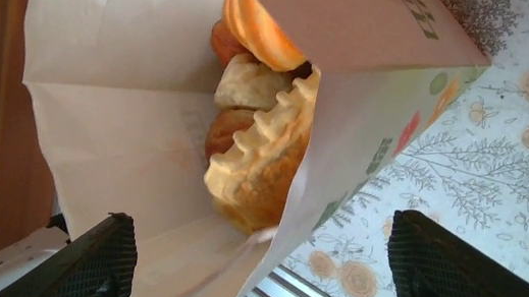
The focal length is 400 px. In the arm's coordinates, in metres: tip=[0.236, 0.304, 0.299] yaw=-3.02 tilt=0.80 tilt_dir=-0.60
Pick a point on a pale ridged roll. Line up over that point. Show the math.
Pale ridged roll: at (259, 158)
Where the gripper would land: (480, 142)
Gap right in the image: about -0.077 m
Gap up in the image: about 0.003 m
Image right, in the arm's axes = (cos(yaw), sin(yaw)) = (cos(-3.02), sin(-3.02)) = (-0.993, -0.121)
Image up, in the arm's axes = (-sin(yaw), cos(yaw)) = (0.121, -0.993)
Move = gap right * image right + gap up * image up = -0.077 * (-0.993, -0.121) + 0.003 * (0.121, -0.993) = (0.077, 0.006) m
Target = tip + move = (0.236, 0.304) + (0.077, 0.006) = (0.313, 0.310) m
Length of the move = sqrt(0.077^2 + 0.006^2) = 0.077 m
Already lined up (within 0.02 m)? 0.077 >= 0.02, so no
